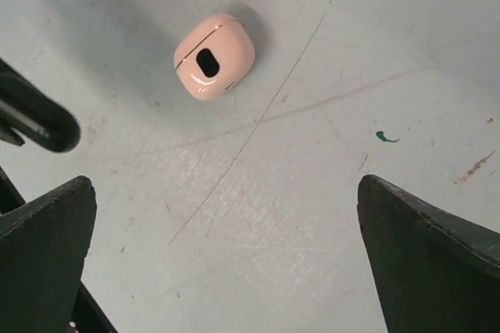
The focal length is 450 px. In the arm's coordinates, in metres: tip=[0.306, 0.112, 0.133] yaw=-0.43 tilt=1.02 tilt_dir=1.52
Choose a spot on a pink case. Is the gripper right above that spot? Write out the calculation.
Pink case: at (214, 56)
Going straight down, the gripper lands at: (339, 166)
Error right in the image ≈ -0.068 m
Error up in the image ≈ 0.068 m
Image right, in the arm's axes = (cos(yaw), sin(yaw)) = (cos(-0.43), sin(-0.43)) = (0.909, -0.417)
Image up, in the arm's axes = (-sin(yaw), cos(yaw)) = (0.417, 0.909)
Move = error right × image right + error up × image up = -0.068 × (0.909, -0.417) + 0.068 × (0.417, 0.909) = (-0.033, 0.090) m
New position = tip + move = (0.306, 0.112) + (-0.033, 0.090) = (0.273, 0.202) m
Distance to move = √((-0.033)² + 0.090²) = 0.096 m
Lined up (within 0.02 m)? 0.096 ≥ 0.02, so no
